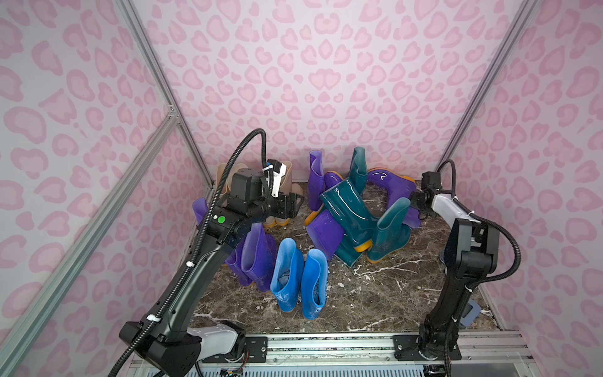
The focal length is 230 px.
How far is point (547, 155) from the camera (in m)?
0.687
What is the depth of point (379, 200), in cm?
115.2
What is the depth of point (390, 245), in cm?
93.2
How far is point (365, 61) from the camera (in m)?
0.848
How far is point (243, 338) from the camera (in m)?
0.665
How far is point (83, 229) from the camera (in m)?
0.582
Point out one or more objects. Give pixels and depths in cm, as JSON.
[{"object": "blue rain boot upright", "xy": [285, 284], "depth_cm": 61.6}, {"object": "blue rain boot lying", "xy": [316, 269], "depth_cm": 66.6}, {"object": "aluminium base rail", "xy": [511, 347], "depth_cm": 76.6}, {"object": "right aluminium corner post", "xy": [512, 33], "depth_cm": 74.7}, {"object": "aluminium corner frame post", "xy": [72, 263], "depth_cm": 52.4}, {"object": "purple rain boot lying", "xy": [319, 182], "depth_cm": 90.7}]
